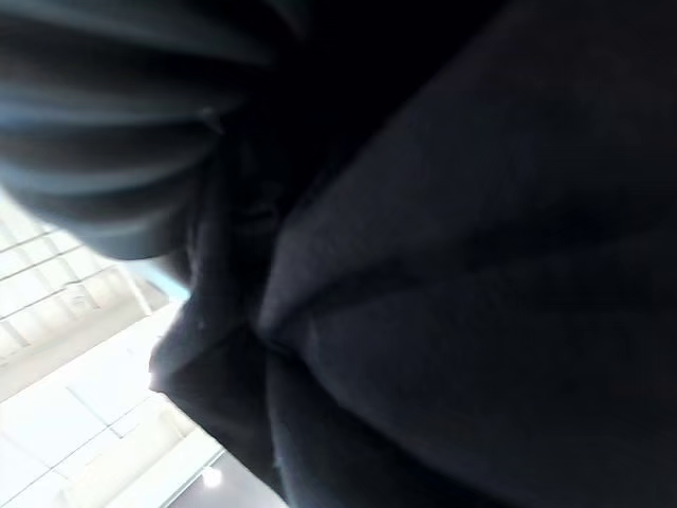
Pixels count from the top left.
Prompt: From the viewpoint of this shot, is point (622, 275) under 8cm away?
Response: Yes

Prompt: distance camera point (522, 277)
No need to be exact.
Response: 4cm

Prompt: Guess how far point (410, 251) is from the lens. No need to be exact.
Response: 4cm

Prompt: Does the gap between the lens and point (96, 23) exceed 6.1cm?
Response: No

